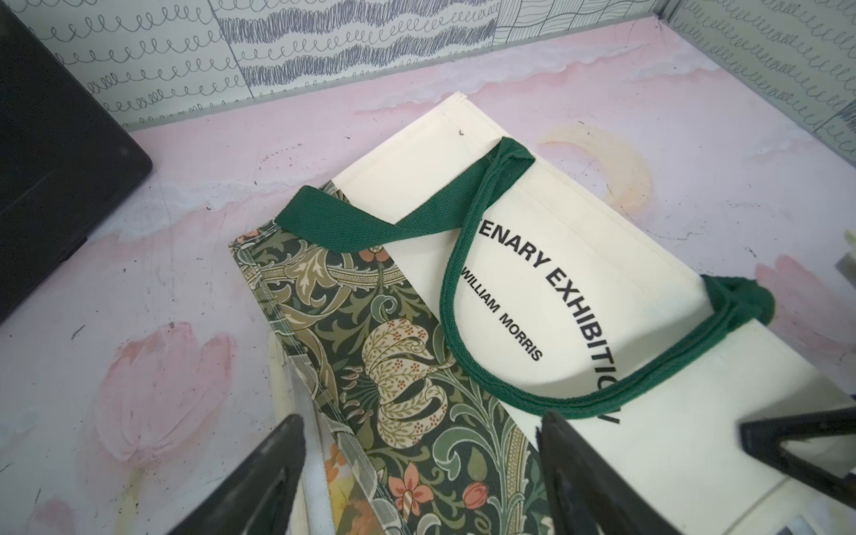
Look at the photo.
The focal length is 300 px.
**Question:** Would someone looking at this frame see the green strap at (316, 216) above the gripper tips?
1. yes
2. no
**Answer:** 1. yes

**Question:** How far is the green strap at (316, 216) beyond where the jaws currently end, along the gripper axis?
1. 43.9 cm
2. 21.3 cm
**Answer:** 2. 21.3 cm

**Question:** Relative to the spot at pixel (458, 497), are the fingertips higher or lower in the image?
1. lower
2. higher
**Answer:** 2. higher

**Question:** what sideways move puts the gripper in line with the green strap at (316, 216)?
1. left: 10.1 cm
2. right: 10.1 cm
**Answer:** 1. left: 10.1 cm

